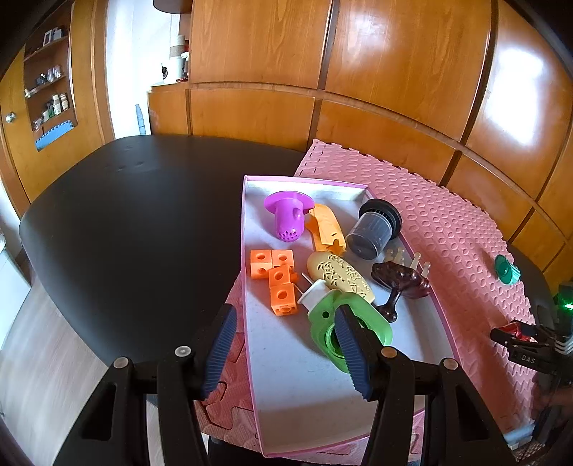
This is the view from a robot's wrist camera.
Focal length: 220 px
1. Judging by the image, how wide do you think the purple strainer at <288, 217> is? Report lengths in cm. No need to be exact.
5 cm
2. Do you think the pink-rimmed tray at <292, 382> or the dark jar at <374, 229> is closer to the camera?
the pink-rimmed tray
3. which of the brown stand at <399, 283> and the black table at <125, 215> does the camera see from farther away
the black table
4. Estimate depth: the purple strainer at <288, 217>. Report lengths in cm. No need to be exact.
23 cm
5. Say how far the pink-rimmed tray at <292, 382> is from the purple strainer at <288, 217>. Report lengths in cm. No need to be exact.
16 cm
